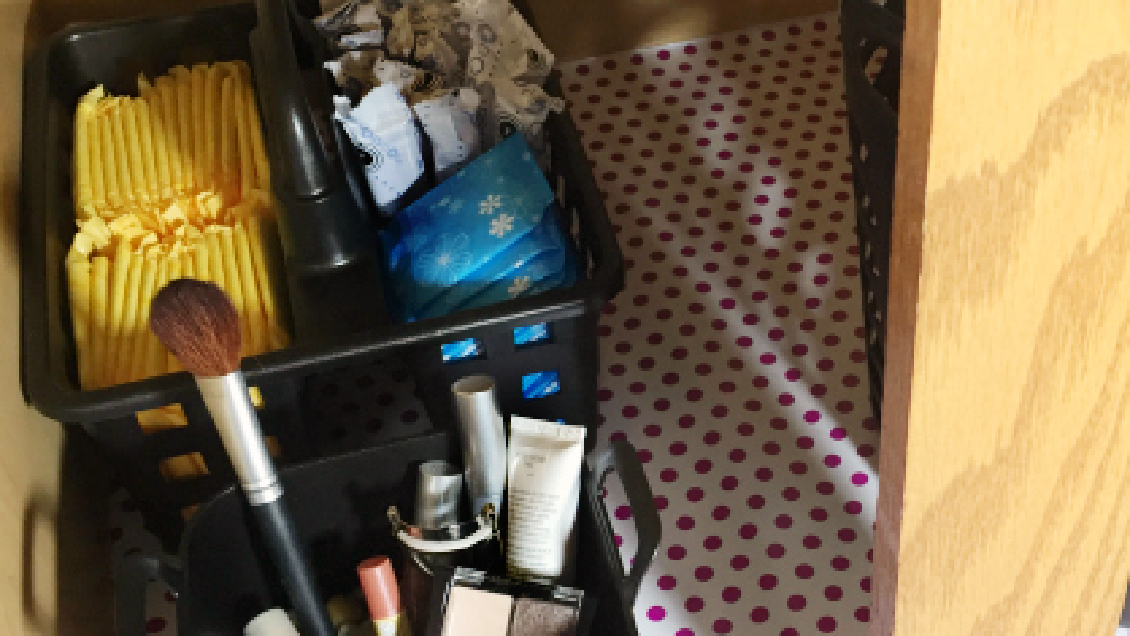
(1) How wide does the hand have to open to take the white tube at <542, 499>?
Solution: Around 0.029 meters.
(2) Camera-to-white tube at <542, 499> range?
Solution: Around 0.858 meters.
